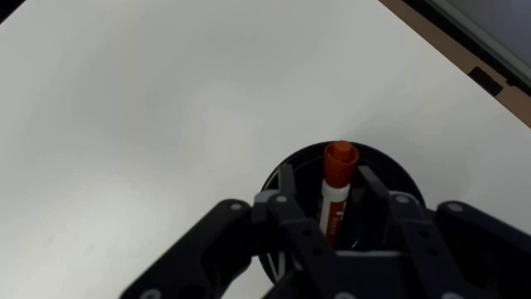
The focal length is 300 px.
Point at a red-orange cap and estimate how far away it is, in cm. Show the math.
Position in the image: (342, 154)
Endpoints: (324, 164), (356, 164)
Apparent size = 356 - 324 = 32 px
Physical size ≈ 1.8 cm
Distance = focal length · physical size / apparent size = 300 · 1.8 / 32 = 16.9 cm
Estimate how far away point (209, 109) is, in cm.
28.2
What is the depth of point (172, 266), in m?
0.088
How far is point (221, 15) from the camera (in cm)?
29.1
